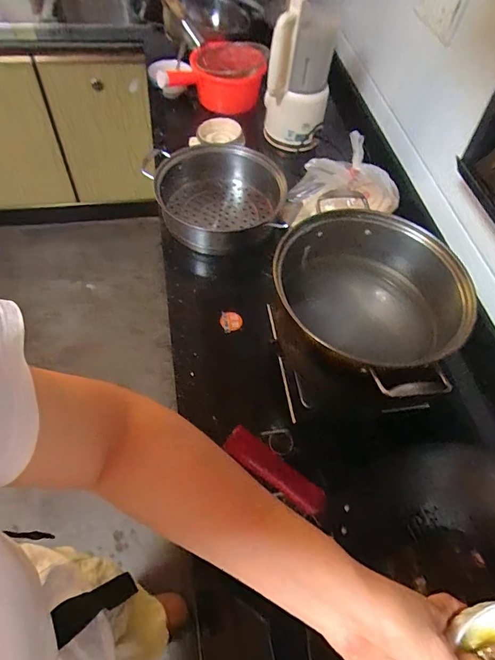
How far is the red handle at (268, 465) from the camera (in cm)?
47.5
